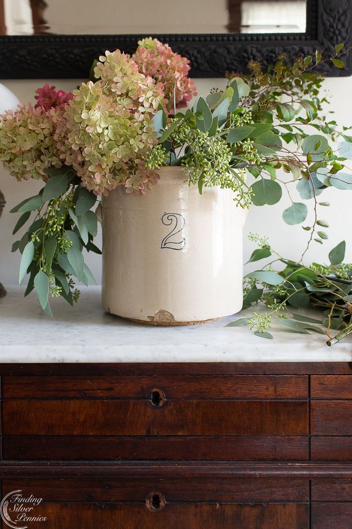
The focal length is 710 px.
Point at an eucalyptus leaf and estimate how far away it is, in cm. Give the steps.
Pixel: (26, 260)
Edges: (19, 284), (31, 240)
Size in pixels = sqrt((31 - 19)^2 + (284 - 240)^2) = 46 px
True size ≈ 7.8 cm
Distance from the camera = focal length * true size / size in pixels = 710 * 7.8 / 46 = 120.4 cm
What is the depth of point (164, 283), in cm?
123.8
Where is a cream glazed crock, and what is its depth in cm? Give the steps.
Pixel: (172, 252)
Edges: (164, 168), (179, 324)
Size in pixels = sqrt((179 - 164)^2 + (324 - 168)^2) = 157 px
True size ≈ 27.5 cm
Distance from the camera = focal length * true size / size in pixels = 710 * 27.5 / 157 = 124.4 cm
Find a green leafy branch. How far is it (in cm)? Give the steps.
Pixel: (56, 238)
Edges: (49, 315), (65, 167)
Size in pixels = sqrt((65 - 49)^2 + (315 - 167)^2) = 149 px
True size ≈ 26.4 cm
Distance from the camera = focal length * true size / size in pixels = 710 * 26.4 / 149 = 125.8 cm
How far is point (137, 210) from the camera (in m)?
1.24
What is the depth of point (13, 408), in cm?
119.6
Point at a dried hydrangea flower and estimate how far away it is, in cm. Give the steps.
Pixel: (110, 126)
Edges: (98, 193), (123, 54)
Size in pixels = sqrt((123 - 98)^2 + (193 - 54)^2) = 141 px
True size ≈ 23.4 cm
Distance from the camera = focal length * true size / size in pixels = 710 * 23.4 / 141 = 117.8 cm
